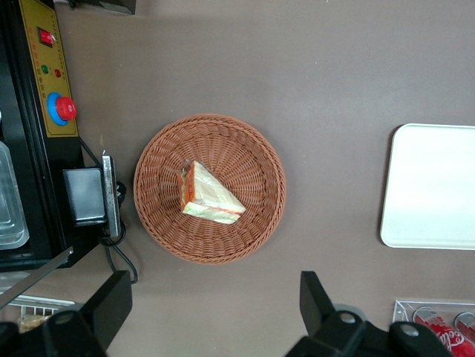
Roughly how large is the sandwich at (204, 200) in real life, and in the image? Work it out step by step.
Actual size ≈ 13.0 cm
Opposite edges: (181, 177), (228, 223)
Size in the image = √((228 - 181)² + (223 - 177)²) = 66 px
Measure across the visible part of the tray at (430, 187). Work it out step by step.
Actual size ≈ 26.6 cm
Opposite edges: (427, 248), (431, 124)
Size in the image = √((431 - 427)² + (248 - 124)²) = 124 px
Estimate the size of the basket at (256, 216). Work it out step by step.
Actual size ≈ 28.9 cm
Opposite edges: (133, 189), (285, 189)
Size in the image = 285 - 133 = 152 px
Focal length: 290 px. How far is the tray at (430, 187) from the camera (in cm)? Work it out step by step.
Distance = focal length × actual size / size in the image = 290 × 26.6 / 124 = 62.2 cm
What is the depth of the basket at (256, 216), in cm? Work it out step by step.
Distance = focal length × actual size / size in the image = 290 × 28.9 / 152 = 55.1 cm
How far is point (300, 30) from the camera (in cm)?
55.4
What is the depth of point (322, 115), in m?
0.58
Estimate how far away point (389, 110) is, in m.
0.58
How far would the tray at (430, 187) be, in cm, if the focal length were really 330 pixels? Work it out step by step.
Distance = focal length × actual size / size in the image = 330 × 26.6 / 124 = 70.8 cm
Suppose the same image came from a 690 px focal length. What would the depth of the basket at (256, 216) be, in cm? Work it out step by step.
Distance = focal length × actual size / size in the image = 690 × 28.9 / 152 = 131.2 cm
